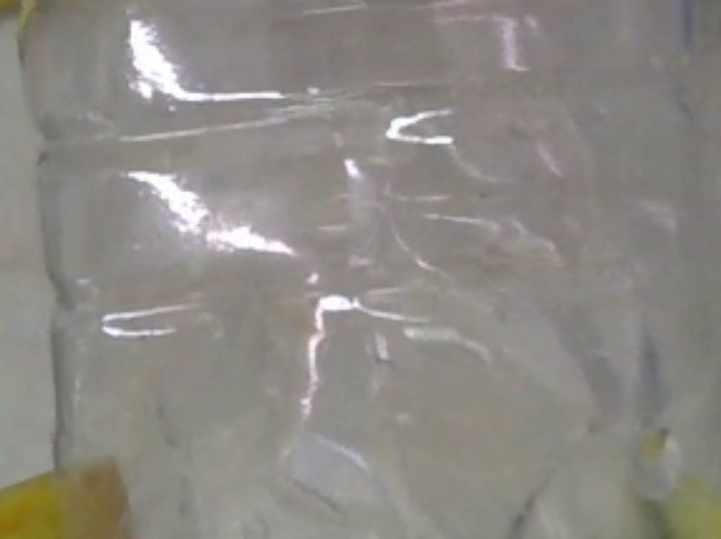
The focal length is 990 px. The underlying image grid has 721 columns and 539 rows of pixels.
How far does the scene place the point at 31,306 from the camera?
288 millimetres

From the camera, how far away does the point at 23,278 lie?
0.29 m

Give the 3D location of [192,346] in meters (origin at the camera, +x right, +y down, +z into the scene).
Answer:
(-0.012, 0.006, 0.075)

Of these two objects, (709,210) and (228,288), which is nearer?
(228,288)

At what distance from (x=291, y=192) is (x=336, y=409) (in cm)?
1.6

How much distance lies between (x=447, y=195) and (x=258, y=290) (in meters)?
0.02

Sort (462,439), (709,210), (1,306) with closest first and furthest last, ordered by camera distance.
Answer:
(462,439), (709,210), (1,306)

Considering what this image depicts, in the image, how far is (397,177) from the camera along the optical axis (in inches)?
2.95

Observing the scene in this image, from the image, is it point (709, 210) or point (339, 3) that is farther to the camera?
point (709, 210)

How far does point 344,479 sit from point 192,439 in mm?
12

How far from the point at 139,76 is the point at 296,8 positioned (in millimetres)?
14

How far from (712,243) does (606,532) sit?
15.2 centimetres

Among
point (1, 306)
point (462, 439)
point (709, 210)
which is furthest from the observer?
point (1, 306)

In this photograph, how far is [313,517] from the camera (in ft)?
0.23

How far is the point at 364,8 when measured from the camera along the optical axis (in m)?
0.08

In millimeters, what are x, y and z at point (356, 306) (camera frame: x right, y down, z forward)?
(0, 3, 73)

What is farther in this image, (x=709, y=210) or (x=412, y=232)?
(x=709, y=210)

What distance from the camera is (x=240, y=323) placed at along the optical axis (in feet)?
0.24

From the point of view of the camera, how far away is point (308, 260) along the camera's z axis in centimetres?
7.4

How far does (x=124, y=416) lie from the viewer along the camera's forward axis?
7.6 centimetres

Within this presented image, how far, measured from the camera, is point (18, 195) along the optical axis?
0.30 m

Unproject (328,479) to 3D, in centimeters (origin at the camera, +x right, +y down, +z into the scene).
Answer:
(-0.2, 1.4, 6.9)
